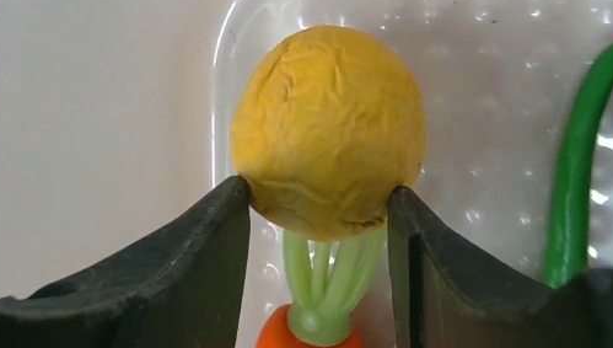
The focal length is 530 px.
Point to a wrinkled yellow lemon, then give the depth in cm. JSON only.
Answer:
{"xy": [328, 126], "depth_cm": 13.1}

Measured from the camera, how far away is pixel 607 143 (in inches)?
6.45

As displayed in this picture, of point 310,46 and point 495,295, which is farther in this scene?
point 310,46

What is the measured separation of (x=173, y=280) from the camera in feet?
0.29

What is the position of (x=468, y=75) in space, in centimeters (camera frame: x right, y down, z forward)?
(5.7, -3.5, 18.0)

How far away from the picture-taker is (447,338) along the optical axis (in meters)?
0.07

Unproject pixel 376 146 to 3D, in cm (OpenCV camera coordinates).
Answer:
(1.8, -0.7, 13.3)

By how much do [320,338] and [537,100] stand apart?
10.9 centimetres

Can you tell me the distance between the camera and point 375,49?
13.8 cm

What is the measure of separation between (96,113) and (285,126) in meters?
0.08

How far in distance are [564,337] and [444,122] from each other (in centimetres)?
15.3

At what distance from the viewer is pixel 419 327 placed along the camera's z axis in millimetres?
94

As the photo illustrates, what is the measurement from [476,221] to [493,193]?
0.01 m

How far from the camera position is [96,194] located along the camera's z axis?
0.19 meters

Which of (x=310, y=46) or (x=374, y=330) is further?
(x=374, y=330)

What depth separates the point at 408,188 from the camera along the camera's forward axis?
136mm

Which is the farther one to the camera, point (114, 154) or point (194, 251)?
point (114, 154)

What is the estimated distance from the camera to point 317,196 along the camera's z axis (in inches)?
5.33
